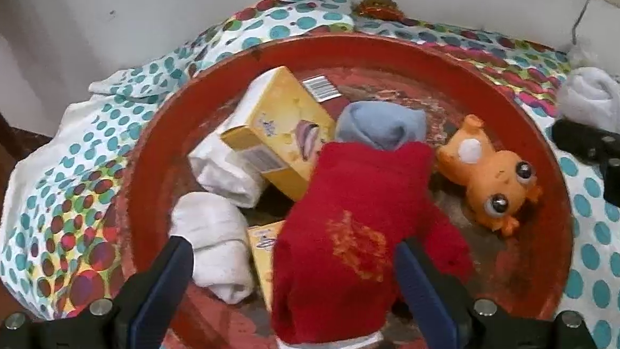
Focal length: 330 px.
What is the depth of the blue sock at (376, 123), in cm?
19.9
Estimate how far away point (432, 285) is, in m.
0.080
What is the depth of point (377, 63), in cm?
32.1
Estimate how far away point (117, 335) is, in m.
0.061
